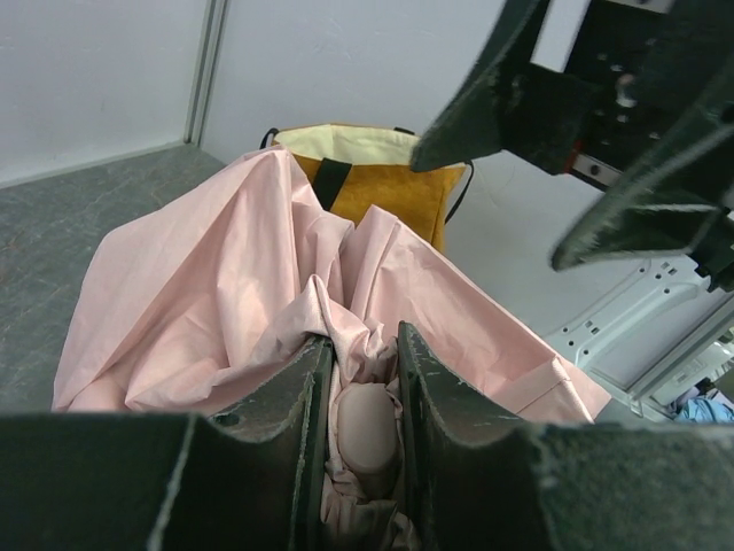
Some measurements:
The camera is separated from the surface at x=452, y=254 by 34.0 inches.
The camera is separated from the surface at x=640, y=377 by 32.1 inches.
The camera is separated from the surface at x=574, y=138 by 9.4 inches.
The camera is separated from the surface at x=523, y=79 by 9.6 inches.
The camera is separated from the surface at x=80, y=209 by 25.4 inches.
